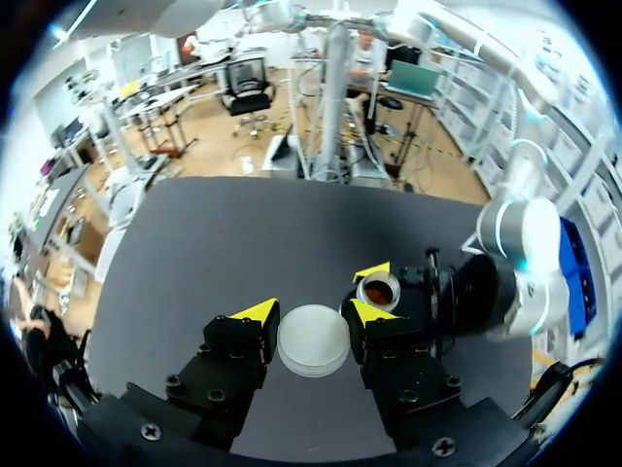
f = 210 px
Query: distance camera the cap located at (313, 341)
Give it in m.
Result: about 0.085 m
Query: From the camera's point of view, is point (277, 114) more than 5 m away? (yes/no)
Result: no
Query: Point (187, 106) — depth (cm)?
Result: about 278.3 cm
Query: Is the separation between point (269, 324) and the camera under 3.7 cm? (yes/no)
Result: no
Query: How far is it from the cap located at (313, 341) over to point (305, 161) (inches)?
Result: about 43.0 in
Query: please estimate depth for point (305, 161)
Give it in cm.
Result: about 109.3 cm
